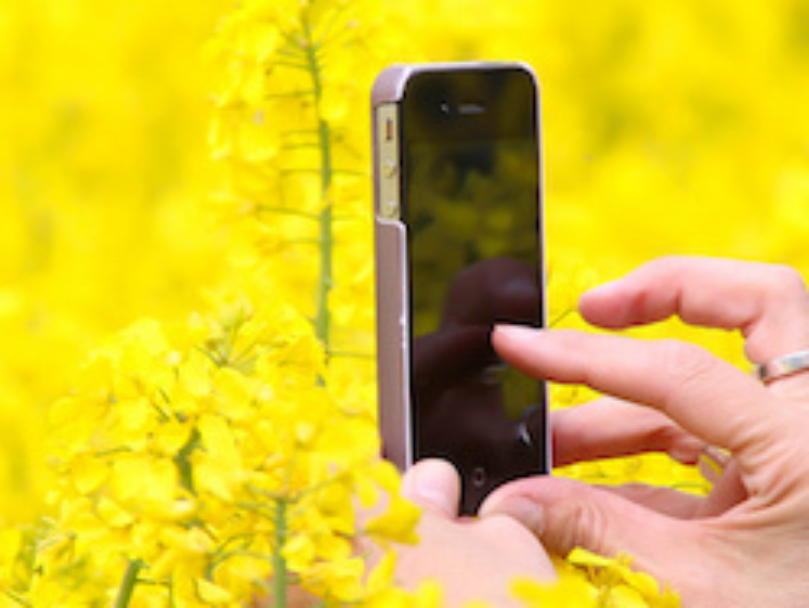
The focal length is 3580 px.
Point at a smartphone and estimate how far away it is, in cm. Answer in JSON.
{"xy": [459, 268], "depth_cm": 89.5}
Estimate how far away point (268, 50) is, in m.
1.01
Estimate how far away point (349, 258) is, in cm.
107.1
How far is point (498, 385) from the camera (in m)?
0.91
